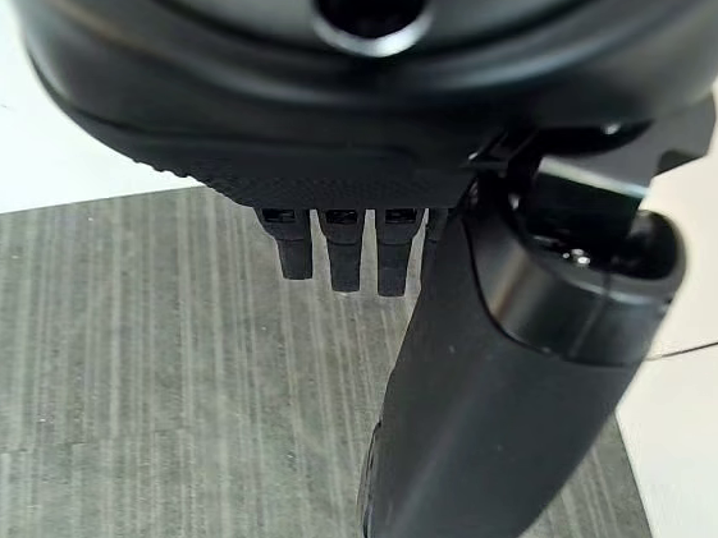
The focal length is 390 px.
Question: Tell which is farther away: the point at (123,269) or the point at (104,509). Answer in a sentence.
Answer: Between the point at (123,269) and the point at (104,509), the greater distance from the camera belongs to the point at (123,269).

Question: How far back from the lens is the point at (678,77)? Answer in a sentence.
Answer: Looking through the camera, the point at (678,77) is about 4.6 cm away.

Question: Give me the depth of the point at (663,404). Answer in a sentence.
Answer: The distance between the lens and the point at (663,404) is 43.0 cm.

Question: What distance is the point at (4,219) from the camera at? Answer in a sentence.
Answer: Measured from the camera, the point at (4,219) is 66.4 cm away.

